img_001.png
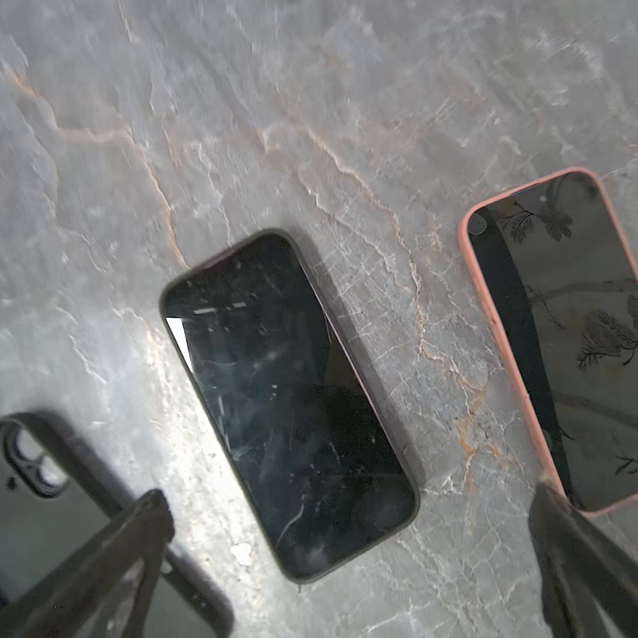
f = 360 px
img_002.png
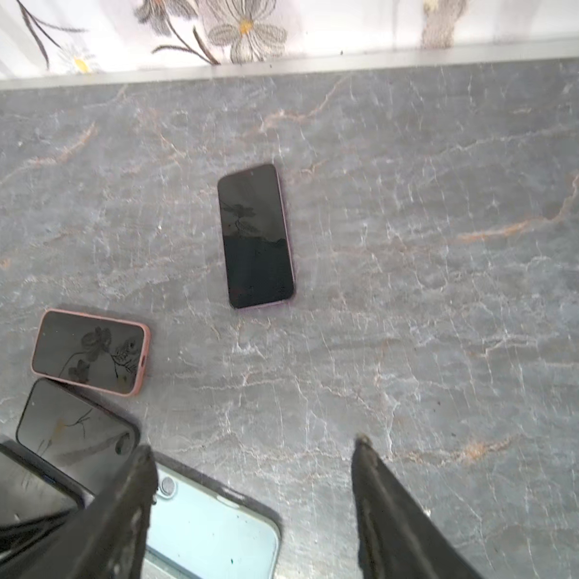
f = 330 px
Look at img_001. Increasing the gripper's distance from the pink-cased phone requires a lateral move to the left.
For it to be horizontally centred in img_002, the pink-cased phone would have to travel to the right.
